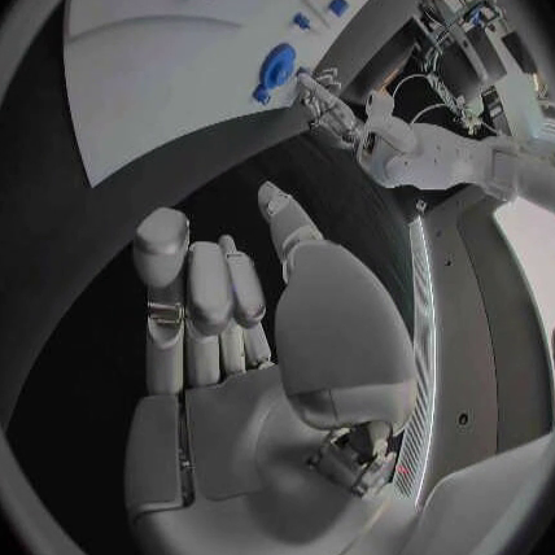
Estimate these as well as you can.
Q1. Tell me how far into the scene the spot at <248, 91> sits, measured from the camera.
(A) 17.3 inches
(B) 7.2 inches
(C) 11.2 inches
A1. B

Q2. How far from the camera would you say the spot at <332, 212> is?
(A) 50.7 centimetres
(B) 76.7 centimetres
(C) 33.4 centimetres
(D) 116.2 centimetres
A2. D

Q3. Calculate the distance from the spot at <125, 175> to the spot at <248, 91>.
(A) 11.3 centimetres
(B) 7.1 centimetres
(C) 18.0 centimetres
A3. C

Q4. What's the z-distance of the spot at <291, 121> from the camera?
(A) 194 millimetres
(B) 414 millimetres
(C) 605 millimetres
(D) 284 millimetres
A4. B

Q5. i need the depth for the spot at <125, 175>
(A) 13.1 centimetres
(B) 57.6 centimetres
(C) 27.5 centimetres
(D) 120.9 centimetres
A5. A

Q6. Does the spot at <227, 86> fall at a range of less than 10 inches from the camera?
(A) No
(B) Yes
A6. B

